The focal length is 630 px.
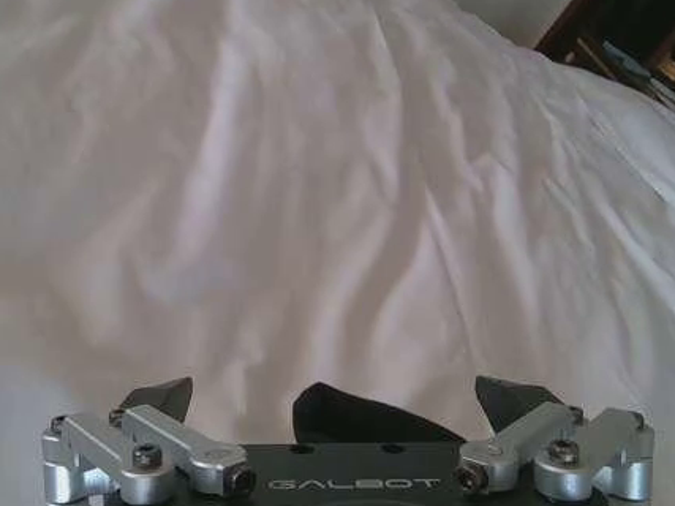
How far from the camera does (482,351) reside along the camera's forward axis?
0.451 meters

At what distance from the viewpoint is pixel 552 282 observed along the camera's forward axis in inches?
23.26

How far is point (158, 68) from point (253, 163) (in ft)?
0.385

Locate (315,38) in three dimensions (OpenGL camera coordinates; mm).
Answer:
(-26, 245, -711)

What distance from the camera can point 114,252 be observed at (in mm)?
343

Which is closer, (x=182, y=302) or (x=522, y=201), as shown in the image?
(x=182, y=302)

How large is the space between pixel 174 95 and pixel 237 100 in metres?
0.061

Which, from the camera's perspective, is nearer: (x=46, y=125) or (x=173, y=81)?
(x=46, y=125)

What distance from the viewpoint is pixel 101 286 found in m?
0.321

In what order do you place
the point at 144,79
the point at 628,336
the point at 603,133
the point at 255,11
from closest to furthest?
the point at 144,79 → the point at 628,336 → the point at 255,11 → the point at 603,133

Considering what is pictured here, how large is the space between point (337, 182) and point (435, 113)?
295 millimetres

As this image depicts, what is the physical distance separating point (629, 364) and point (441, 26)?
2.520ft

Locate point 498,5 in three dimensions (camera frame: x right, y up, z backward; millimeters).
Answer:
(855, 1316, -3346)

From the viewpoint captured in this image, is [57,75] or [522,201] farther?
[522,201]

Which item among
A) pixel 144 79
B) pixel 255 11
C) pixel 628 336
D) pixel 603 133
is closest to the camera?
pixel 144 79

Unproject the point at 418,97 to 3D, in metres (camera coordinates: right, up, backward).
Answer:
(0.098, 0.190, -0.765)

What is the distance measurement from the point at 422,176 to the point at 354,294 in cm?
20.8

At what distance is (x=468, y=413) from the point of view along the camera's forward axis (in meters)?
0.401

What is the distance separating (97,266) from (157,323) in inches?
1.77

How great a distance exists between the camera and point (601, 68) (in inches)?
82.45

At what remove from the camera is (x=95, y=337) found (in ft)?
0.973

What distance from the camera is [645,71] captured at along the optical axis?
2210 mm

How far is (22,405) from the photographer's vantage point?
246 mm
